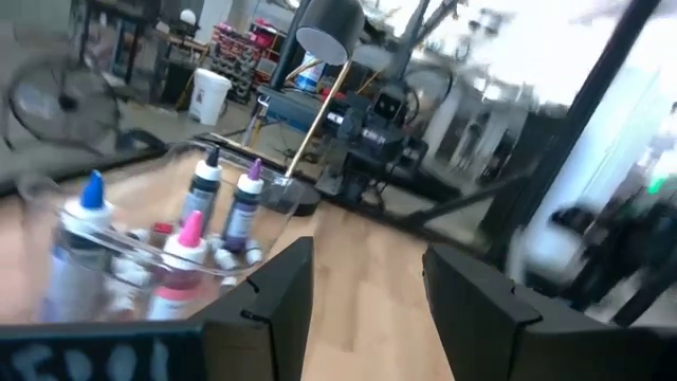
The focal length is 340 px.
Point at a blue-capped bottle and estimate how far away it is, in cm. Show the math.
Position in the image: (80, 258)
Opposite edges: (53, 243), (109, 252)
Size in the image = √((109 - 53)² + (252 - 243)²) = 57 px
Physical size ≈ 3.9 cm
Depth = focal length × physical size / size in the image = 340 × 3.9 / 57 = 23.3 cm
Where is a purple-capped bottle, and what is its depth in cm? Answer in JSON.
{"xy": [250, 183], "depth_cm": 41.5}
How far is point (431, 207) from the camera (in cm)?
68.9
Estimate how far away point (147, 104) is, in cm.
316.1
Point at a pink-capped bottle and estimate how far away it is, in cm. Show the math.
Position in the image: (177, 292)
Opposite edges: (164, 262), (202, 272)
Size in the image = √((202 - 164)² + (272 - 262)²) = 39 px
Physical size ≈ 2.7 cm
Depth = focal length × physical size / size in the image = 340 × 2.7 / 39 = 23.5 cm
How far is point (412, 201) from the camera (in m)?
0.677
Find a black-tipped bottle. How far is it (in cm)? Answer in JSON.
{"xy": [205, 183], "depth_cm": 38.1}
